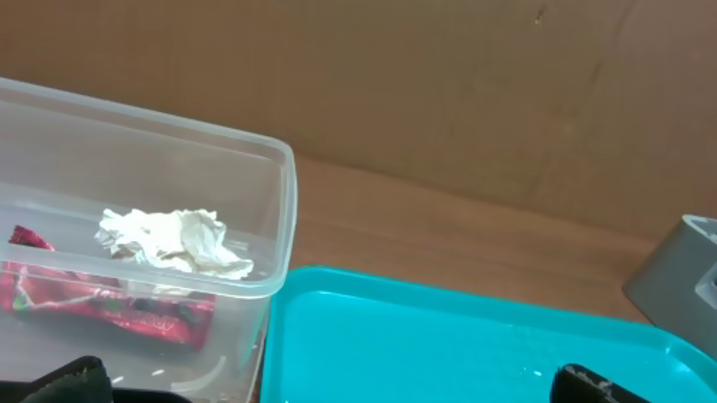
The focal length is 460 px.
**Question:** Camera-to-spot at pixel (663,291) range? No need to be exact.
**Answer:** about 20 in

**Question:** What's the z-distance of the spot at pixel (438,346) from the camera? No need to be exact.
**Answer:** about 14 in

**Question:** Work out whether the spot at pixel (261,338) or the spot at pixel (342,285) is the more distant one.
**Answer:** the spot at pixel (342,285)

